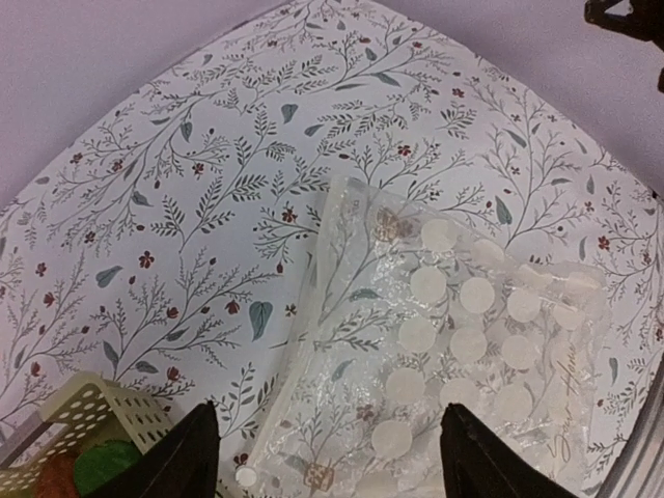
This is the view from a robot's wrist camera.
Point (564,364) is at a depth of 26.3 centimetres.
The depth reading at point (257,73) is 40.2 centimetres.
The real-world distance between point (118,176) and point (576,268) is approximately 49.7 centimetres.
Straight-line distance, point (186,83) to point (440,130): 31.9 centimetres.
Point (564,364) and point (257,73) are 46.7 centimetres apart.
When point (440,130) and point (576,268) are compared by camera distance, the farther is point (440,130).
